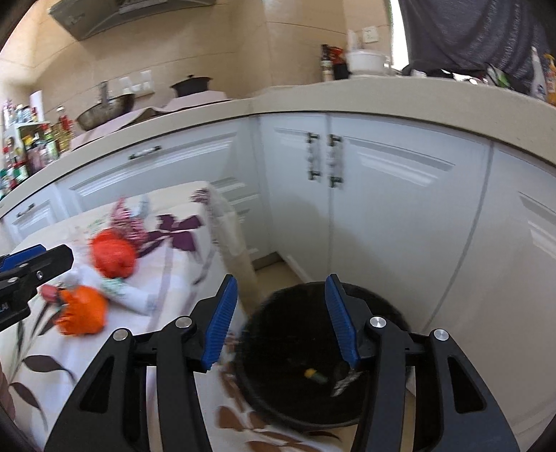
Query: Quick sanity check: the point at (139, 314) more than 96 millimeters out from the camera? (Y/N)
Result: Y.
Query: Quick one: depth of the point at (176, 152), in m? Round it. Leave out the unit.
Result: 0.68
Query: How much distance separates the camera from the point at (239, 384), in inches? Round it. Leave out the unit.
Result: 10
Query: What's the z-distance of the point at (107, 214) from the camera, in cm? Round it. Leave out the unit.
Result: 38
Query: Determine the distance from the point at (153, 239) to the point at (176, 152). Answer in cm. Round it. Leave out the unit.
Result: 53
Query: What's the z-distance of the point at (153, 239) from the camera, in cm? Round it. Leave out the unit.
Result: 27
